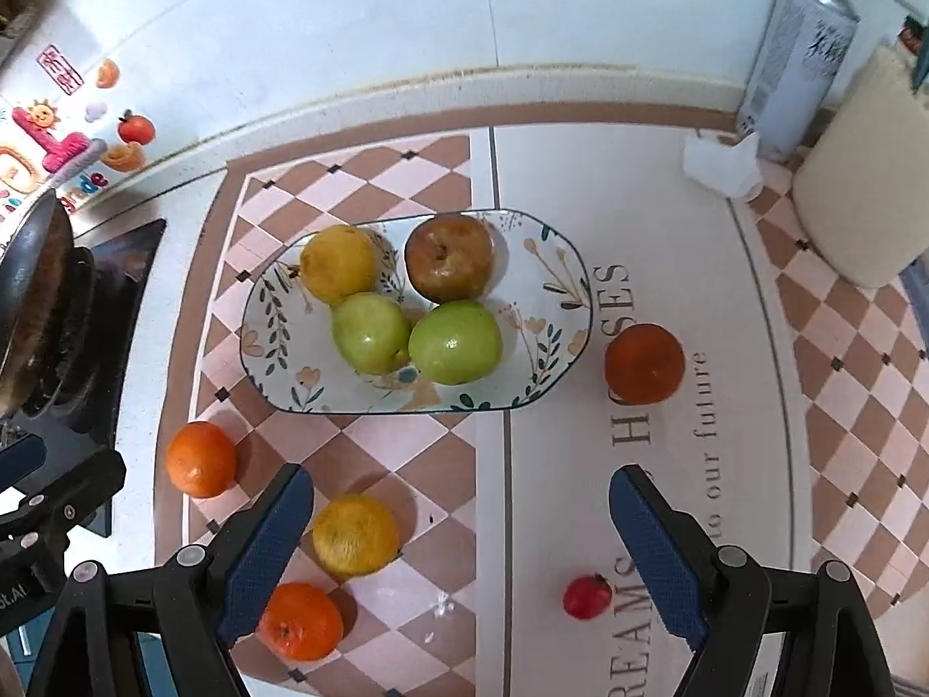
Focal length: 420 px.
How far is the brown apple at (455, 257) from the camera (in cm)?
27.8
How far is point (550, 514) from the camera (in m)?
0.27
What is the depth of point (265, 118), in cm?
39.6
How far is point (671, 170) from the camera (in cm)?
34.2
